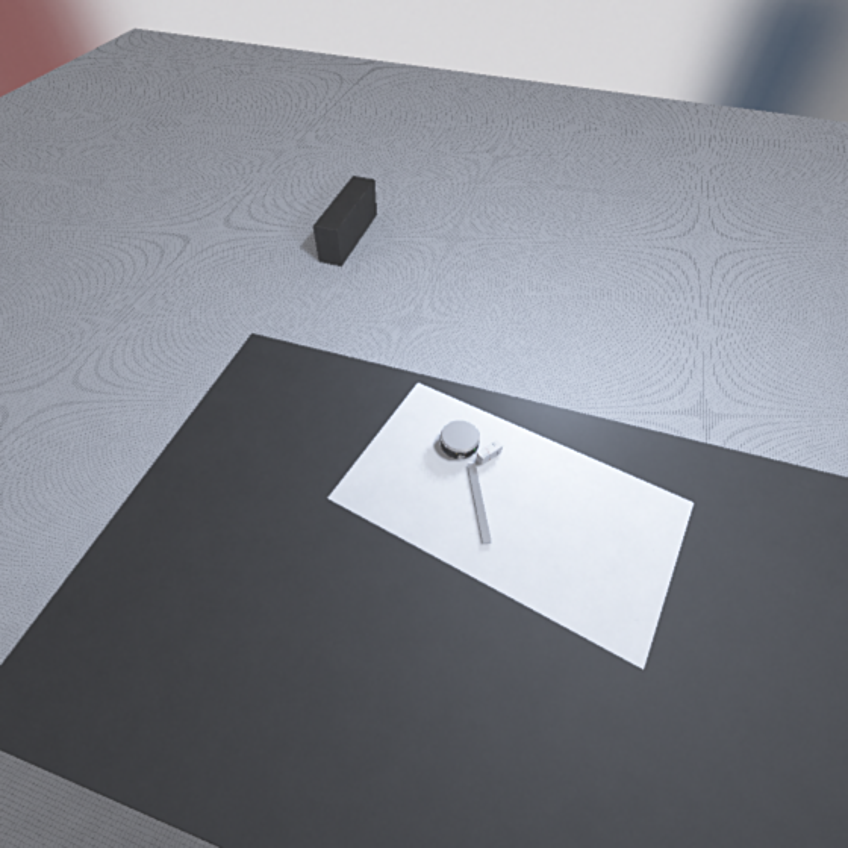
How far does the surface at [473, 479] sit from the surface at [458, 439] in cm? around 8.9 centimetres
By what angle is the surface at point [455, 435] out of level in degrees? around 0°
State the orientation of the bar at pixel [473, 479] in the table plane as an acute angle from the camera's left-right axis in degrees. around 83°
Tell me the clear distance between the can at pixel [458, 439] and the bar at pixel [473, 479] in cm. around 1.5 centimetres
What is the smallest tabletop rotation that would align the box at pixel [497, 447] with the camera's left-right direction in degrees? around 36°
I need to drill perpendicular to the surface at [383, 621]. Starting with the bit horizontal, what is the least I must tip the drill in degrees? around 90°
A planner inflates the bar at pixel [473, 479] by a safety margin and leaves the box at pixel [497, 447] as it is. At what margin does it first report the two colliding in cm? around 1.0 centimetres
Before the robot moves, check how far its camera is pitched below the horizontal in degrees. around 52°
